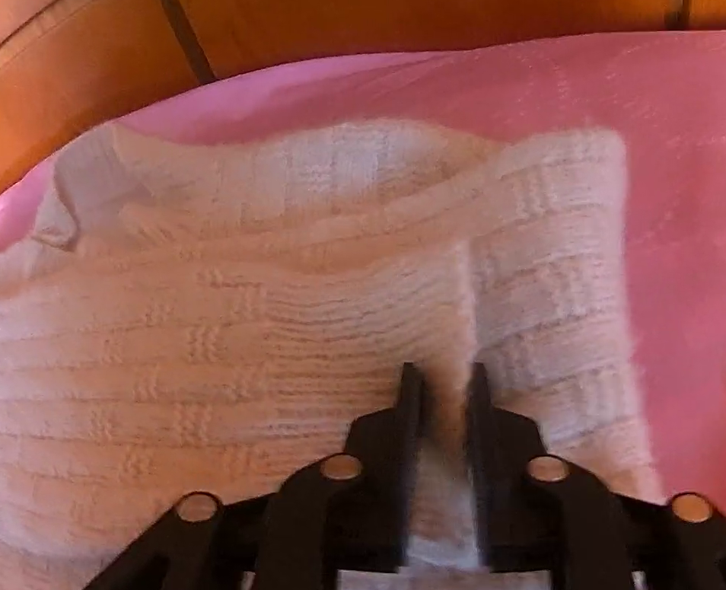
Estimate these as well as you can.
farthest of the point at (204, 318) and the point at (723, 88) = point at (723, 88)
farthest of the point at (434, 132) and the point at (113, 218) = point at (113, 218)
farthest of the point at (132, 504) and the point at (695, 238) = point at (695, 238)
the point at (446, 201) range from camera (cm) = 14
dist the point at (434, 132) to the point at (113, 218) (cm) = 16
